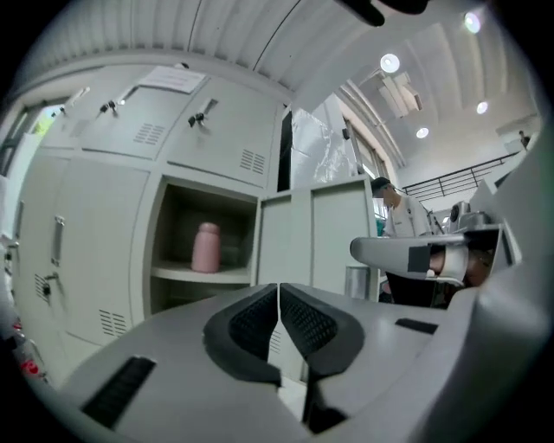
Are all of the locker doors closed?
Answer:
No, one of the locker doors is open.
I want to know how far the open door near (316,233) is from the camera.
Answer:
Looks like 25.0 cm.
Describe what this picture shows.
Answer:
A wide-angle view from a gripper with dark fingers faces a bank of pale metal lockers, one of them open, with a person in a dark cap in the room to the right.
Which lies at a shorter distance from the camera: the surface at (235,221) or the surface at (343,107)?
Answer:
The surface at (235,221) sits closer.
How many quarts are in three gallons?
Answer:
There are 12 quarts in three gallons.
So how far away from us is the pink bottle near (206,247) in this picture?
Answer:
Roughly 32.7 cm.
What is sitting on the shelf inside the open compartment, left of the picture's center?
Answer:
It is a pink bottle.
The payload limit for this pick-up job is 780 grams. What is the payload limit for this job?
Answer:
The payload limit is 780 grams.
